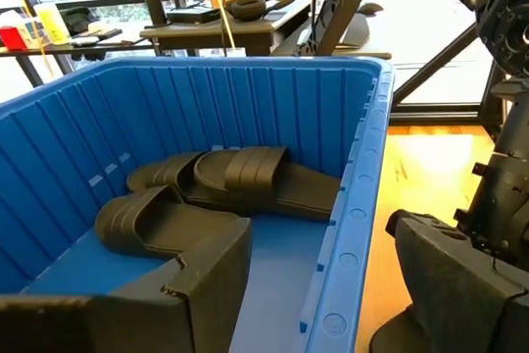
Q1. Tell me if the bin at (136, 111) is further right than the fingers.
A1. No.

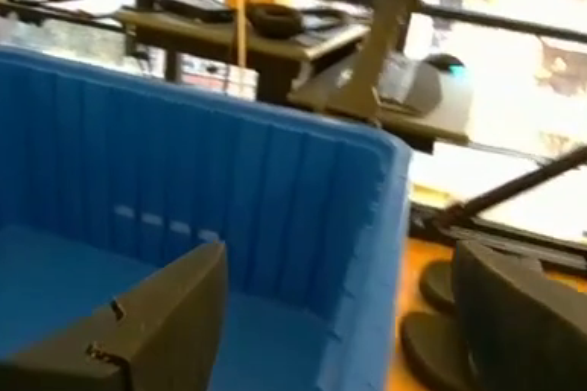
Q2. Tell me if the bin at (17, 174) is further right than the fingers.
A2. No.

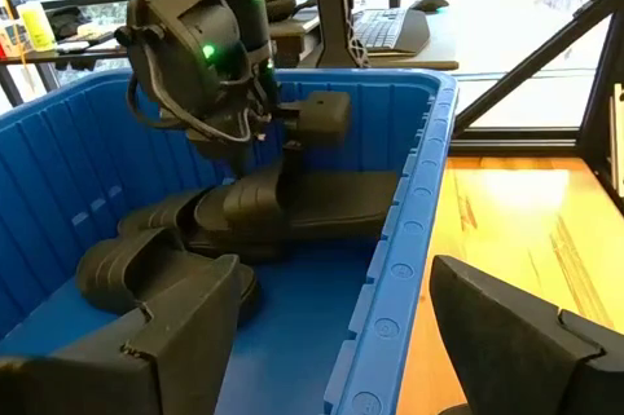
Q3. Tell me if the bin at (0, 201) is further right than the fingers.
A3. No.

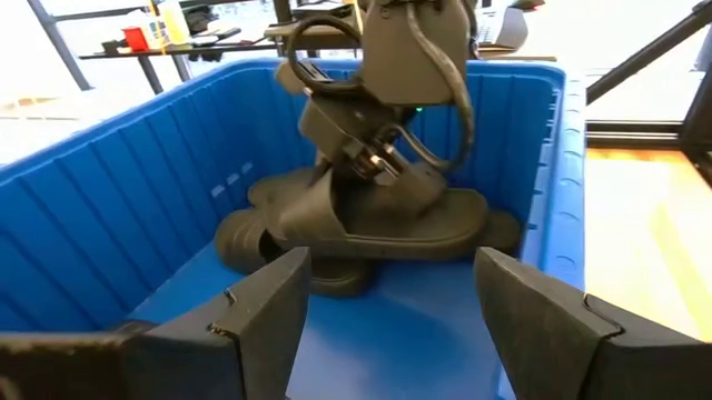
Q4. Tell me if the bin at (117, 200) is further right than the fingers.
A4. No.

